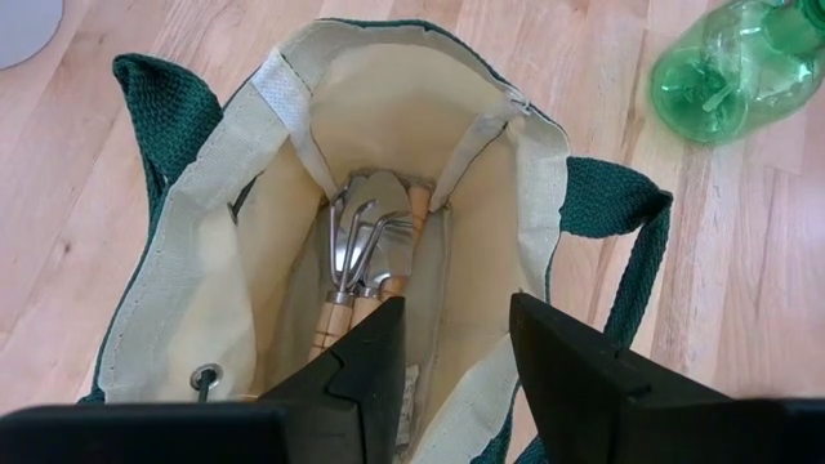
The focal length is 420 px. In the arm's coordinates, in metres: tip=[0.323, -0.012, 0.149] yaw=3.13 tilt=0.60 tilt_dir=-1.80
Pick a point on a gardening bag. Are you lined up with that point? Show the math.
Gardening bag: pixel (290, 77)
Where the gripper would land if it went straight down: (397, 323)
Gap right in the picture ≈ -0.049 m
Gap up in the picture ≈ 0.075 m
Picture right, in the arm's axes = (cos(yaw), sin(yaw)) = (cos(3.13), sin(3.13)) = (-1.000, 0.012)
Picture up, in the arm's axes = (-sin(yaw), cos(yaw)) = (-0.012, -1.000)
Move = gap right × picture right + gap up × picture up = -0.049 × (-1.000, 0.012) + 0.075 × (-0.012, -1.000) = (0.048, -0.076) m
New position = tip + move = (0.323, -0.012) + (0.048, -0.076) = (0.371, -0.088) m
Length of the move = √(0.048² + (-0.076)²) = 0.090 m
Lined up (within 0.02 m)? 0.090 ≥ 0.02, so no
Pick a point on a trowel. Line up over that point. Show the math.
Trowel: pixel (380, 193)
Where the gripper would land if it went straight down: (397, 323)
Gap right in the picture ≈ -0.013 m
Gap up in the picture ≈ 0.075 m
Picture right, in the arm's axes = (cos(yaw), sin(yaw)) = (cos(3.13), sin(3.13)) = (-1.000, 0.012)
Picture up, in the arm's axes = (-sin(yaw), cos(yaw)) = (-0.012, -1.000)
Move = gap right × picture right + gap up × picture up = -0.013 × (-1.000, 0.012) + 0.075 × (-0.012, -1.000) = (0.012, -0.075) m
New position = tip + move = (0.323, -0.012) + (0.012, -0.075) = (0.335, -0.087) m
Length of the move = √(0.012² + (-0.075)²) = 0.076 m
Lined up before the move (within 0.02 m)? 0.076 ≥ 0.02, so no
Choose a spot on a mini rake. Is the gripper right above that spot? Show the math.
Mini rake: pixel (340, 298)
Where the gripper would land if it went straight down: (397, 323)
Gap right in the picture ≈ -0.033 m
Gap up in the picture ≈ 0.013 m
Picture right, in the arm's axes = (cos(yaw), sin(yaw)) = (cos(3.13), sin(3.13)) = (-1.000, 0.012)
Picture up, in the arm's axes = (-sin(yaw), cos(yaw)) = (-0.012, -1.000)
Move = gap right × picture right + gap up × picture up = -0.033 × (-1.000, 0.012) + 0.013 × (-0.012, -1.000) = (0.033, -0.013) m
New position = tip + move = (0.323, -0.012) + (0.033, -0.013) = (0.356, -0.025) m
Length of the move = √(0.033² + (-0.013)²) = 0.035 m
Lined up (within 0.02 m)? 0.035 ≥ 0.02, so no
